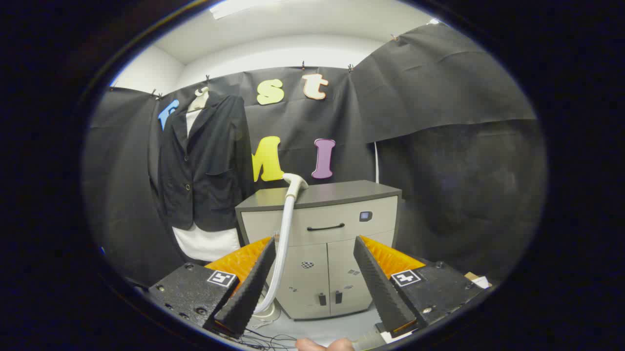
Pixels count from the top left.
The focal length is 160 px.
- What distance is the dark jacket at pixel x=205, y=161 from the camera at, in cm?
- about 45.6 cm
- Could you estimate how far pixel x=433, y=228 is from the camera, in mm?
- about 623 mm
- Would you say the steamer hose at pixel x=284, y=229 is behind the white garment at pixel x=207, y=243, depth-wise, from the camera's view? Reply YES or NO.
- NO
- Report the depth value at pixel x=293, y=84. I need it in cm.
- about 95.2 cm
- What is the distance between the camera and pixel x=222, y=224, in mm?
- about 457 mm
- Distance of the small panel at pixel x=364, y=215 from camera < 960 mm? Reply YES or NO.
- YES
